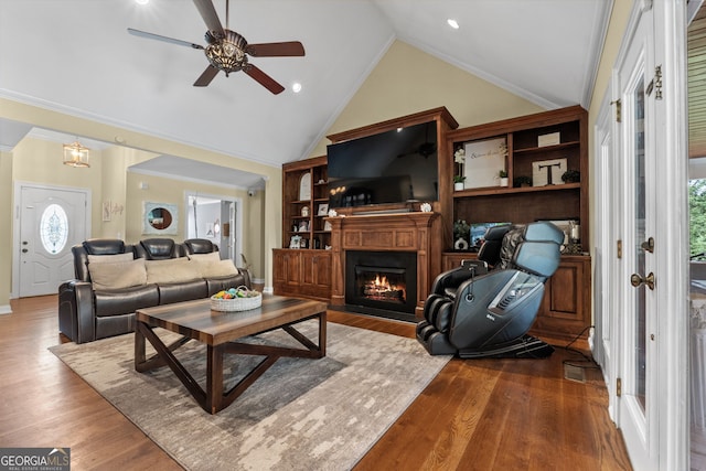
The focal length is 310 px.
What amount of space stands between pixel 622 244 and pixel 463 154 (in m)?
2.79

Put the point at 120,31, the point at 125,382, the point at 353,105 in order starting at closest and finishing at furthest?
the point at 125,382 < the point at 120,31 < the point at 353,105

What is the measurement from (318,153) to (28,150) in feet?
17.8

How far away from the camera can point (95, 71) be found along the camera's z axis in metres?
3.42

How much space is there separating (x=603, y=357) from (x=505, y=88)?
3.45 m

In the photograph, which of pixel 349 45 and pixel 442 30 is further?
pixel 349 45

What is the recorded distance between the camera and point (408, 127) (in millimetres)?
4250

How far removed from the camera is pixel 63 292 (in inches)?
129

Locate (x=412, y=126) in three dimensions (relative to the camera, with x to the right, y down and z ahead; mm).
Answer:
(816, -1511, 4227)

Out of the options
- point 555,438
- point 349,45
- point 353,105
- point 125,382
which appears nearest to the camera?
point 555,438

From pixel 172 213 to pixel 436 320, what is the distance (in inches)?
256

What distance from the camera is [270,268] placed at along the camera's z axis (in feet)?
20.2

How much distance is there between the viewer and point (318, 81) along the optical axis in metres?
4.94

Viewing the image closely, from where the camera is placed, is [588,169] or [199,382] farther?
[588,169]

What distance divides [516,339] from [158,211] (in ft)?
23.4

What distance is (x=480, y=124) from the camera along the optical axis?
429 cm

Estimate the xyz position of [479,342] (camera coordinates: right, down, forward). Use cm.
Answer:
(110, 93, 267)

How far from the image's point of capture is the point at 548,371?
2.43 metres

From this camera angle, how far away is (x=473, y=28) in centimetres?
321

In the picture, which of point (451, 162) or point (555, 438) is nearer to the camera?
point (555, 438)

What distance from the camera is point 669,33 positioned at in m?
0.97

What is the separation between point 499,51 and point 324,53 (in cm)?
248

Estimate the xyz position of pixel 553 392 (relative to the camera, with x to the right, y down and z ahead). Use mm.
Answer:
(1375, 1075, 2098)
